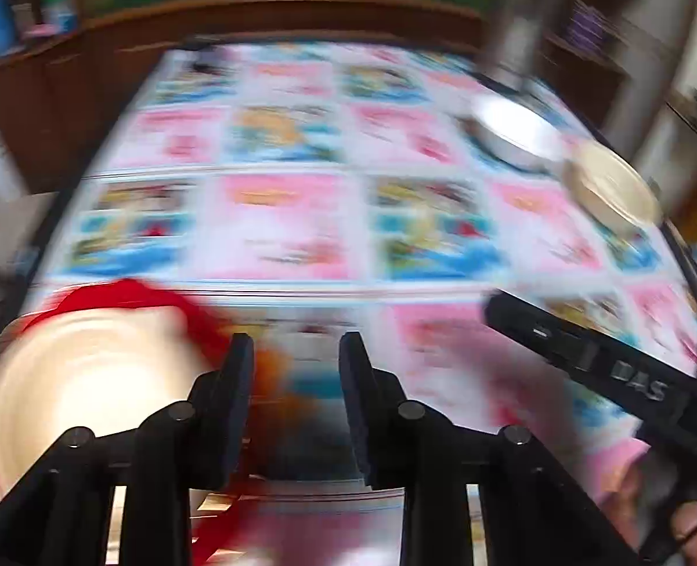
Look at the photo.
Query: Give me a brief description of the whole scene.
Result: A table covered with a pink, blue and white picture-patterned cloth fills most of the view, with a few pale round dishes on it and something red around the nearest one. Black gripper jaws reach in from the bottom, and a hand is partly visible at the right by another black device. Brown wooden furniture stands in the blurry background.
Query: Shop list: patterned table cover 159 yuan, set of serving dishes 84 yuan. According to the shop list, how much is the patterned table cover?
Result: The patterned table cover costs 159 yuan.
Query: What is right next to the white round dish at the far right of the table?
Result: A cream-coloured round dish is right next to it.
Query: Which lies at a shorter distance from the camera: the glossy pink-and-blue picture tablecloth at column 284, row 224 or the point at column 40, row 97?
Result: The glossy pink-and-blue picture tablecloth
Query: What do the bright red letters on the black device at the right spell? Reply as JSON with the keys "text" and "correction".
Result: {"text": "DAS", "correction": "The letters are pale grey, not bright red."}
